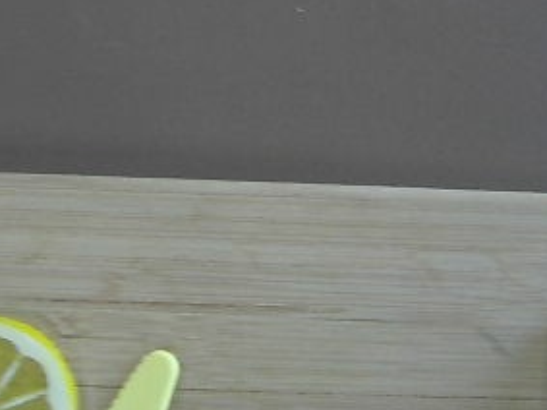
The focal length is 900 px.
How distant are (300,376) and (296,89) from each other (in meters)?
0.093

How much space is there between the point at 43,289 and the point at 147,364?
39mm

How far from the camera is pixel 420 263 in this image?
0.287m

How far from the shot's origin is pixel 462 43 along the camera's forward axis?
0.989ft

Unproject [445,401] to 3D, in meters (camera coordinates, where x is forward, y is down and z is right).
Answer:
(0.286, 0.062, 0.054)

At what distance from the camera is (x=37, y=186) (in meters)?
0.290

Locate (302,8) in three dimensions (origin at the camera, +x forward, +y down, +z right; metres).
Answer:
(0.304, -0.067, 0.010)

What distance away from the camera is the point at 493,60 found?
11.84 inches

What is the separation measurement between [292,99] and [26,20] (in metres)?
0.092

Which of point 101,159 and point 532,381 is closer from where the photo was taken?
point 532,381

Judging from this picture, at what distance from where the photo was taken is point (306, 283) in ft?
0.945

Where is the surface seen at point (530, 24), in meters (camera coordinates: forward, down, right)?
(0.301, -0.062, 0.089)

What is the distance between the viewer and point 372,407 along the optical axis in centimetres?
28.7

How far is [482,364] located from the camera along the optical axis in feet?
0.936

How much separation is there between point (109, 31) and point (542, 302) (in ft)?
0.552

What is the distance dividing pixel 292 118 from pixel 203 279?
6.0cm

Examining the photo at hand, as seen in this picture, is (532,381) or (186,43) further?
(186,43)

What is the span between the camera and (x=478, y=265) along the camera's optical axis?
0.939ft

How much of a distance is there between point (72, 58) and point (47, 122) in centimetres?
2.3

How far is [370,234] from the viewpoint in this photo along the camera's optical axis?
288 mm
